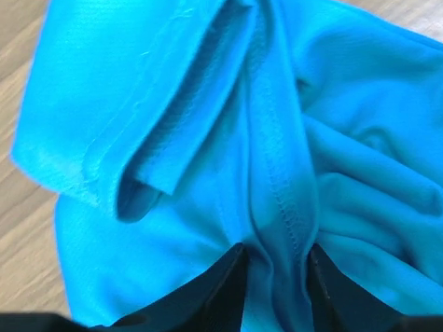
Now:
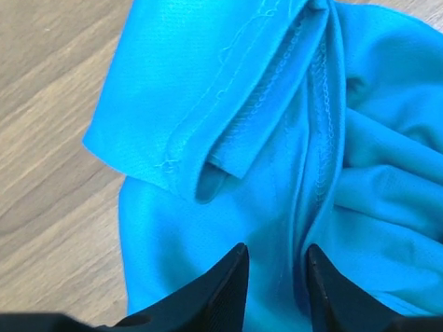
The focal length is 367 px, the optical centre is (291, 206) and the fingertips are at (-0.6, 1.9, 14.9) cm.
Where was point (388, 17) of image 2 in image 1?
[326, 9]
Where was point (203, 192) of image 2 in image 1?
[133, 210]
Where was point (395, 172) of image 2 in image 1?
[345, 181]
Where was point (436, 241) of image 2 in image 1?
[393, 256]
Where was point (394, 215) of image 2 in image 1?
[346, 228]
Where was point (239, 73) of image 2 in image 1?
[158, 81]
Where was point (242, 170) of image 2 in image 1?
[169, 186]
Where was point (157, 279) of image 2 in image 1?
[98, 298]
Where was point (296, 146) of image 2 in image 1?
[237, 154]
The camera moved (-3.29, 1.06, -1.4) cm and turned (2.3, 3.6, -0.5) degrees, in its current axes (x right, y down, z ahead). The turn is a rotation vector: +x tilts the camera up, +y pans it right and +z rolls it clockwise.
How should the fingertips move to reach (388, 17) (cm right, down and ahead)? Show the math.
In image 1: (326, 9)
Lens distortion: small
With the camera's turn undone = (326, 9) rotated by (-2.3, -3.6, 0.5) degrees = (304, 29)
Shift in x = 304 - 388 = -84 px
Pixels from centre = 304 - 291 = 13 px
Depth = (focal length * move right - pixels from centre * move ahead) / shift = (367 * (-3.29) - 13 * (-1.4)) / (-84) = (-1207.43 - (-18.2)) / (-84) = -1189.23 / (-84) = 14.2 cm
Right of the camera = (x - centre x) * depth / focal length = (388 - 291) * 14.2 / 367 = 3.8 cm
Down from the camera = (y - centre y) * depth / focal length = (17 - 206) * 14.2 / 367 = -7.3 cm
From the fingertips = (right, down, depth) - fingertips = (3.8, -7.3, 14.2) - (-0.6, 1.9, 14.9) = (4.4, -9.2, -0.7) cm
Would the fingertips close on that exact spot? no
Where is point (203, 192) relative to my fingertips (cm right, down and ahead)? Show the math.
In image 1: (133, 210)
Lens distortion: small
With the camera's turn undone = (133, 210) rotated by (-2.3, -3.6, 0.5) degrees = (105, 224)
Shift in x = 105 - 203 = -98 px
Pixels from centre = 105 - 291 = -186 px
Depth = (focal length * move right - pixels from centre * move ahead) / shift = (367 * (-3.29) - (-186) * (-1.4)) / (-98) = (-1207.43 - 260.4) / (-98) = -1467.83 / (-98) = 15.0 cm
Right of the camera = (x - centre x) * depth / focal length = (203 - 291) * 15.0 / 367 = -3.6 cm
Down from the camera = (y - centre y) * depth / focal length = (192 - 206) * 15.0 / 367 = -0.6 cm
From the fingertips = (right, down, depth) - fingertips = (-3.6, -0.6, 15.0) - (-0.6, 1.9, 14.9) = (-3.0, -2.5, 0.1) cm
Would the fingertips close on that exact spot? no
